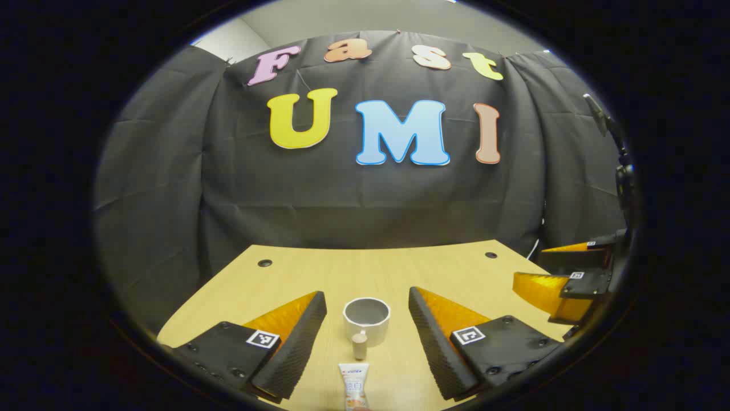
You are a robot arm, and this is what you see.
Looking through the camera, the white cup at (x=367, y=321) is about 33.6 centimetres away.
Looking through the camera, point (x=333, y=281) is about 53.1 centimetres away.
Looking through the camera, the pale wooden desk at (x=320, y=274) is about 56.9 centimetres away.
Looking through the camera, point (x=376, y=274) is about 58.3 centimetres away.
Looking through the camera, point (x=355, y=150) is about 71.6 centimetres away.
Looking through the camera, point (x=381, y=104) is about 65.1 centimetres away.
